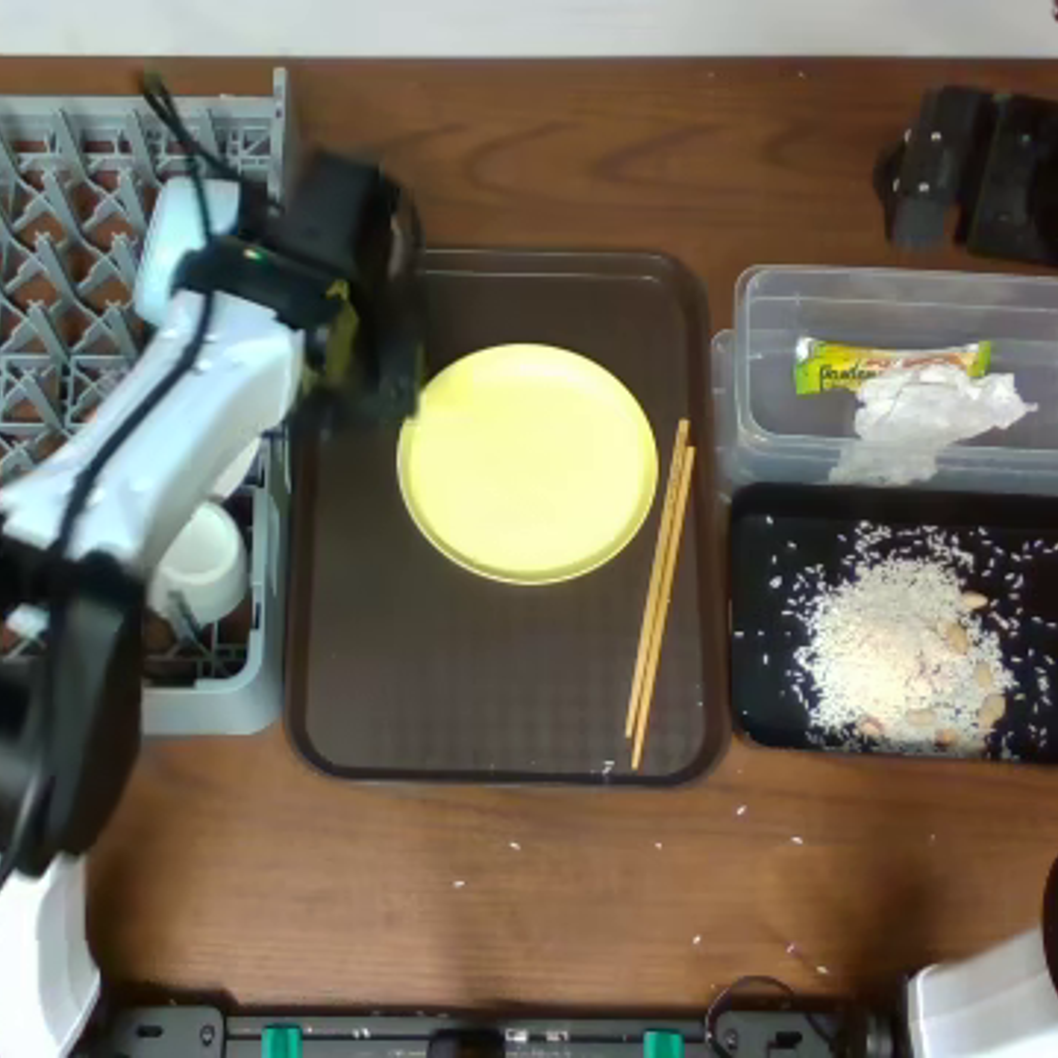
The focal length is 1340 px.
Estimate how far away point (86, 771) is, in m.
0.498
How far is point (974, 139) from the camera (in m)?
0.574
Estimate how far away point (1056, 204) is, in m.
0.548
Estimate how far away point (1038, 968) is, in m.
0.552
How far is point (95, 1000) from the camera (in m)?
0.702
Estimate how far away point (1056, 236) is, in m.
0.554
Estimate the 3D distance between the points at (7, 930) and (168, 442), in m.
0.228
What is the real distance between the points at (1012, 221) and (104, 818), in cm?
45.2
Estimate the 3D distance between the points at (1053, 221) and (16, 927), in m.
0.530
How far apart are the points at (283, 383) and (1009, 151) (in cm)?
32.7
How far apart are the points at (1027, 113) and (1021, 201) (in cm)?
3.5
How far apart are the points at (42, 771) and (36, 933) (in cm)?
12.8
